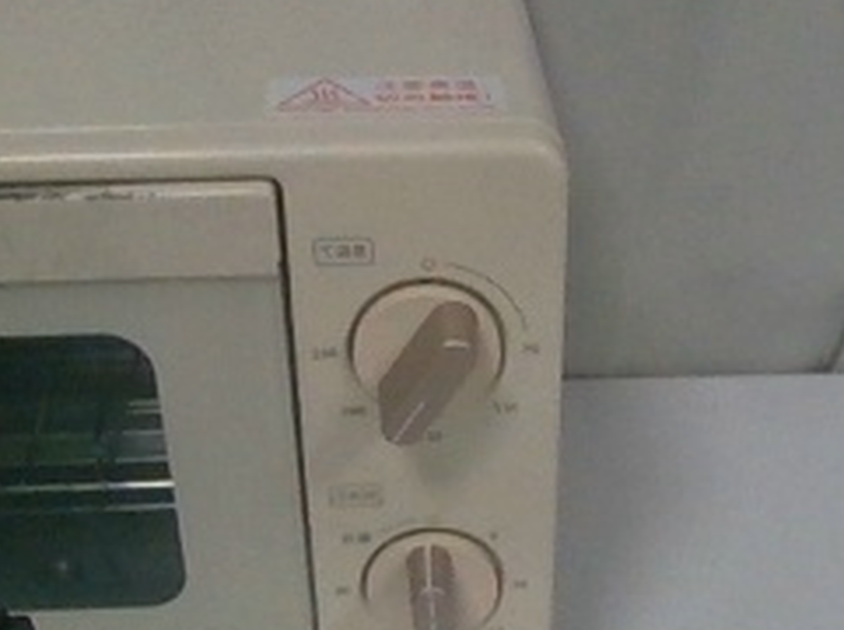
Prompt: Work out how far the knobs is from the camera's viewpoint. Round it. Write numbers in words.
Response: thirty-two centimetres

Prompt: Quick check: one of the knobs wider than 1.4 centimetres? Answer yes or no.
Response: yes

